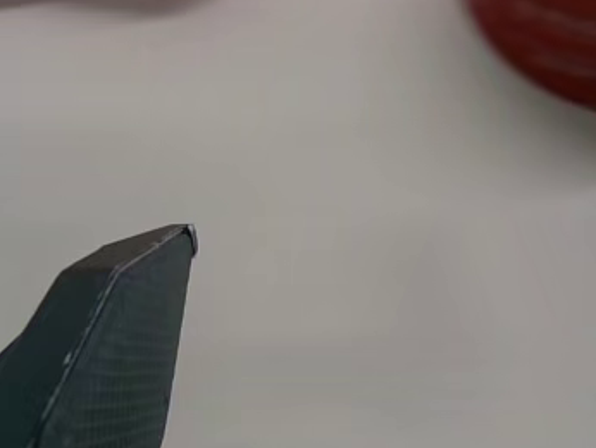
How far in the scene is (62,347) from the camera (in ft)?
0.212

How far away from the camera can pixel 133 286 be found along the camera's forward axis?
7.6 centimetres

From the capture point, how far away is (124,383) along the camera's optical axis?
0.239 ft

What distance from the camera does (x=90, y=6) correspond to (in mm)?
192

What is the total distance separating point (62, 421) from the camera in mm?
62

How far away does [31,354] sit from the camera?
2.55 inches

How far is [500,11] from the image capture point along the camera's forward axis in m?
0.188

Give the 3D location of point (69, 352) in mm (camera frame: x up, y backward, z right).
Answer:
(-12, -64, -21)

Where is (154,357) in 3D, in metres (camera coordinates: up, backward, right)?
(-0.015, -0.081, -0.016)

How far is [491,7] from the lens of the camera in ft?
0.629

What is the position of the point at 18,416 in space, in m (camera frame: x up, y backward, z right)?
(-0.016, -0.060, -0.024)

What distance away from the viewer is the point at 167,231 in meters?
0.097
